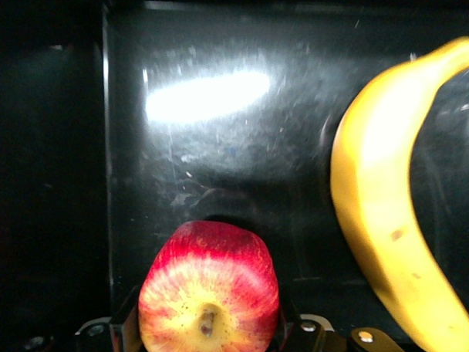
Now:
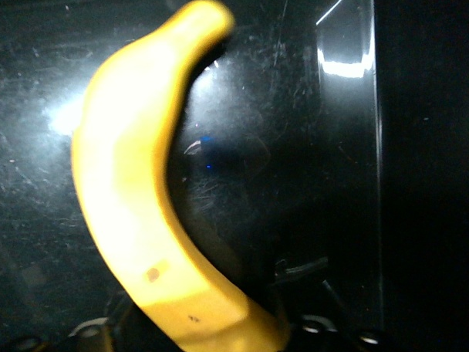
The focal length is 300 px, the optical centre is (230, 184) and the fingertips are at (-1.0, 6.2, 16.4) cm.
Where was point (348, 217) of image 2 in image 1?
out of view
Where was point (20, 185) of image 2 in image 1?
[281, 149]
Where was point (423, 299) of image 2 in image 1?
out of view
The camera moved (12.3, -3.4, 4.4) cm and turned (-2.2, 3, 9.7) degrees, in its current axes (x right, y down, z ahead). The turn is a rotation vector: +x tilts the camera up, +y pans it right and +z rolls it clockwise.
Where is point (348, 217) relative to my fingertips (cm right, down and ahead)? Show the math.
Match in image 1: out of view, so can't triangulate
Depth by eye ≈ 15.9 cm
Right of the camera = (x − centre x) × depth ÷ focal length = (348 − 230) × 15.9 ÷ 300 = 6.3 cm
Down from the camera = (y − centre y) × depth ÷ focal length = (217 − 184) × 15.9 ÷ 300 = 1.7 cm
Offset = (right, down, depth) − fingertips = (6.3, 1.7, 15.9) − (-1.0, 6.2, 16.4) = (7.3, -4.5, -0.5) cm
Between the fingers? no
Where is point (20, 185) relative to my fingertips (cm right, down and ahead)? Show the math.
Match in image 1: (281, 149)
Lens distortion: small
Without the rotation = (281, 149) rotated by (2.2, -3, -9.7) degrees = (258, 131)
Disparity in x = 258 − 20 = 238 px
Pixels from centre = 258 − 230 = 28 px
Depth = (focal length × move right − pixels from centre × move ahead) ÷ disparity = (300 × 12.3 − 28 × 4.4) ÷ 238 = (3690 − 123.2) ÷ 238 = 3566.8 ÷ 238 = 15.0 cm
Right of the camera = (x − centre x) × depth ÷ focal length = (20 − 230) × 15.0 ÷ 300 = -10.5 cm
Down from the camera = (y − centre y) × depth ÷ focal length = (185 − 184) × 15.0 ÷ 300 = 0.1 cm
Offset = (right, down, depth) − fingertips = (-10.5, 0.1, 15.0) − (-1.0, 6.2, 16.4) = (-9.5, -6.1, -1.4) cm
Between the fingers? no
